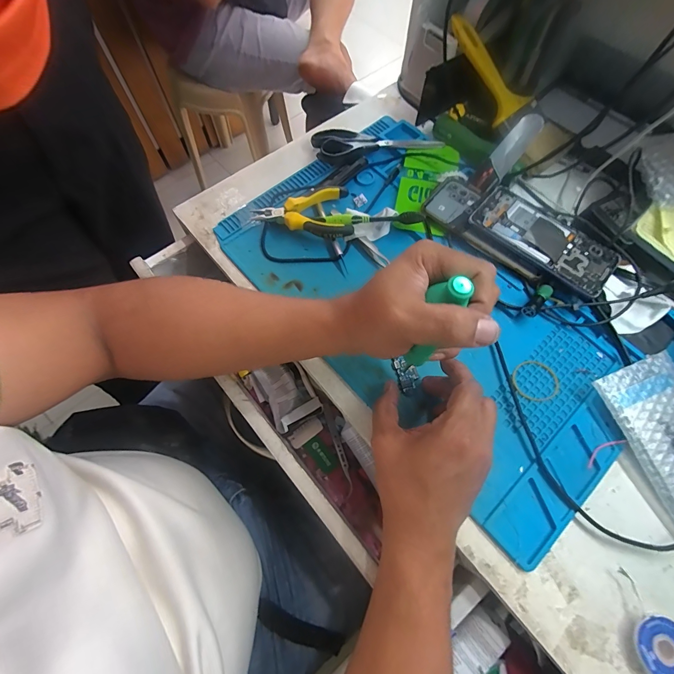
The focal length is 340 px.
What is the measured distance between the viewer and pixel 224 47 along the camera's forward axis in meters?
0.84

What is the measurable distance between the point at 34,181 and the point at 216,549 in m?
0.46

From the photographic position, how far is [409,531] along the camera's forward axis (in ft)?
0.84

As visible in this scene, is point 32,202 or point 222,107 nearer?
point 32,202

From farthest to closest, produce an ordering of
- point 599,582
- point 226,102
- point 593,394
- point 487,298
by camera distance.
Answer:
point 226,102 > point 593,394 > point 599,582 > point 487,298

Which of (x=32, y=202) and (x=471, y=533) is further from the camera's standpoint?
(x=32, y=202)

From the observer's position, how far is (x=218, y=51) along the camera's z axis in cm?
85.9

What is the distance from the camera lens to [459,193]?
422 millimetres

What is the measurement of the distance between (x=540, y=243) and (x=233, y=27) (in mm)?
908

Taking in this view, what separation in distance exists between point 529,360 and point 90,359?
0.41 meters

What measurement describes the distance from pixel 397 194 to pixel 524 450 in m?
0.32

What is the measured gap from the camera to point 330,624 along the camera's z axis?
1.354ft

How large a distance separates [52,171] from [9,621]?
18.15 inches

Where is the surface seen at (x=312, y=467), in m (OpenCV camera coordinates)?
(-0.030, 0.159, 0.415)

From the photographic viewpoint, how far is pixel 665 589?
0.29 m

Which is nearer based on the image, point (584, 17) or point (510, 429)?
point (510, 429)

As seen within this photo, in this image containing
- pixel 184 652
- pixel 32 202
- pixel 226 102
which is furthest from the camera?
pixel 226 102

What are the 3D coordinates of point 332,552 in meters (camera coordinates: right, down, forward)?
(-0.006, 0.288, 0.455)

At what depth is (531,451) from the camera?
0.33 m

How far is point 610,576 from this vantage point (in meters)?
0.29

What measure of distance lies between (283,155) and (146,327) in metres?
0.31

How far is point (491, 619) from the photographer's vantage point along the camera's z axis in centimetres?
31.6

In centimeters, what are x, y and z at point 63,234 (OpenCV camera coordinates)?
(-37.2, -13.9, 46.5)
